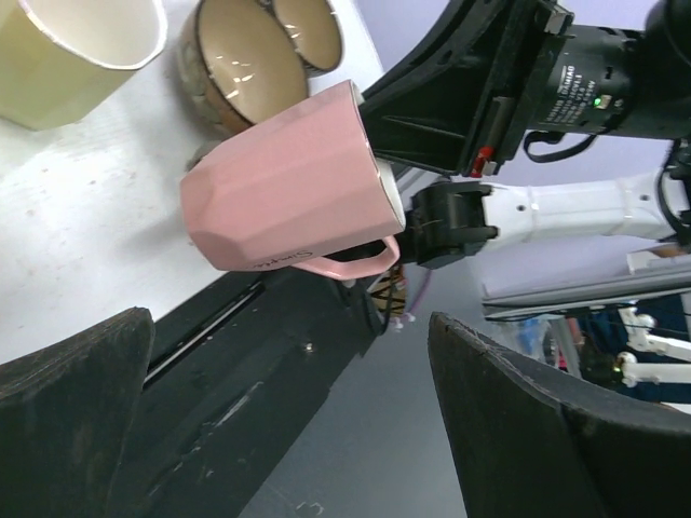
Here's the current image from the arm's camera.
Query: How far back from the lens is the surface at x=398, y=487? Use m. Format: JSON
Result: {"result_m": 0.548}
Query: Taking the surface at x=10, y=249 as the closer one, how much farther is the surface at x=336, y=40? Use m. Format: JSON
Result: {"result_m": 0.251}
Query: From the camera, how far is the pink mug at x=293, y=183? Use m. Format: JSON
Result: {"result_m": 0.225}
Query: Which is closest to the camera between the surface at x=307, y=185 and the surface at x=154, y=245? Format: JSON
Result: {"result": "surface at x=307, y=185"}
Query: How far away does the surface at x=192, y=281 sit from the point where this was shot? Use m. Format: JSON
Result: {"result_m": 0.377}
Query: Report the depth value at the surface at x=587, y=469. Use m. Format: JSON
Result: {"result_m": 0.066}
